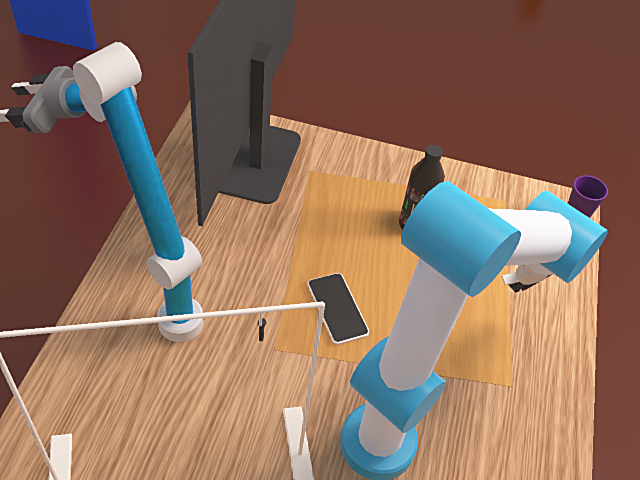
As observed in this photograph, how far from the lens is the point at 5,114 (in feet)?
4.004

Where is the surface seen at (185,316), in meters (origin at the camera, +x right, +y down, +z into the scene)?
(-0.147, 0.084, 0.827)

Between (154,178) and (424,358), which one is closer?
(424,358)

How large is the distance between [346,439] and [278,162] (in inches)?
24.94

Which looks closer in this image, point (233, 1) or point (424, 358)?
point (424, 358)

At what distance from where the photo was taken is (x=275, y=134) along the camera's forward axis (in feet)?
5.326

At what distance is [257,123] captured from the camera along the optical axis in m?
1.460

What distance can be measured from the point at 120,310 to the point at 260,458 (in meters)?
0.366

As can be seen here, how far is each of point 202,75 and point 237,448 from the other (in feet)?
1.869

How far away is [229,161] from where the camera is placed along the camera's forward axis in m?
1.384

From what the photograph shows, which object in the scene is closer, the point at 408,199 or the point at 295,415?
the point at 295,415

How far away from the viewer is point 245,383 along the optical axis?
1.248 m

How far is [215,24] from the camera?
1.097 meters

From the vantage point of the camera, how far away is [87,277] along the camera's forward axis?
53.42 inches

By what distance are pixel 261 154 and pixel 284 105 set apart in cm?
163.5

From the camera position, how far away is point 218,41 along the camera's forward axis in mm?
1132

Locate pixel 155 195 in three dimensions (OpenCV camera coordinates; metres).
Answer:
(-0.234, -0.063, 1.075)
